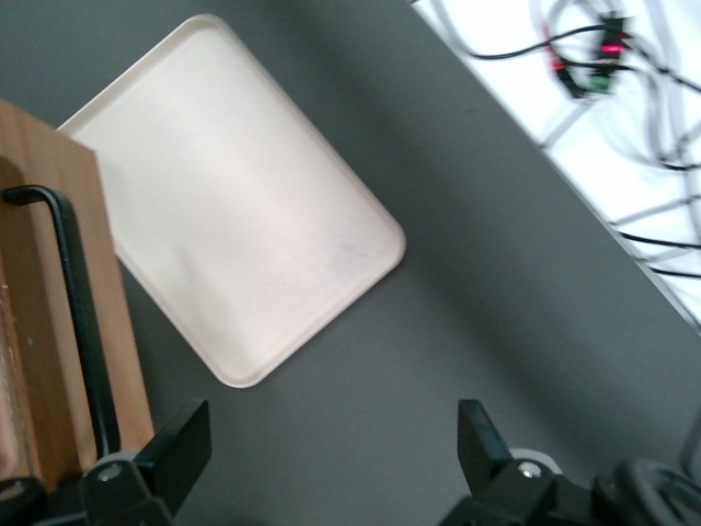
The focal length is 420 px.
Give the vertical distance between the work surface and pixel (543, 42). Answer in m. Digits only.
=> 0.000
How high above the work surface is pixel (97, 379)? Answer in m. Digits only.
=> 0.263
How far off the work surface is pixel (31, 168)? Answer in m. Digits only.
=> 0.242
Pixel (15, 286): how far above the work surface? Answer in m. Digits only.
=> 0.279
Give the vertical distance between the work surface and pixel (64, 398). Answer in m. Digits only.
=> 0.271
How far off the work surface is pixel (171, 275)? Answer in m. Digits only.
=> 0.000
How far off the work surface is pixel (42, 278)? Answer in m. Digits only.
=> 0.262
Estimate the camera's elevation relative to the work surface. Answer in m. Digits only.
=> 0.501
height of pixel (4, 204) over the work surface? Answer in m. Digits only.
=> 0.271
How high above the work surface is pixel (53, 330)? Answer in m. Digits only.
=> 0.265
